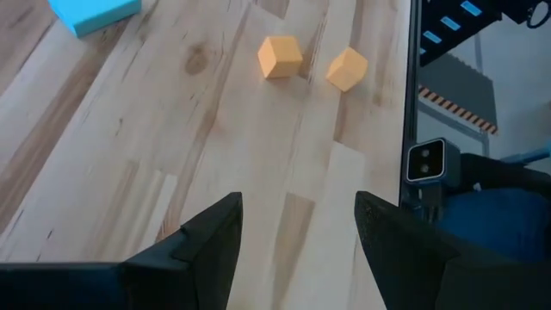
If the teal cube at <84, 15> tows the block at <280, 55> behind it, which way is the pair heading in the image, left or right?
left
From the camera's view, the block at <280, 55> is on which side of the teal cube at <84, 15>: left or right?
right
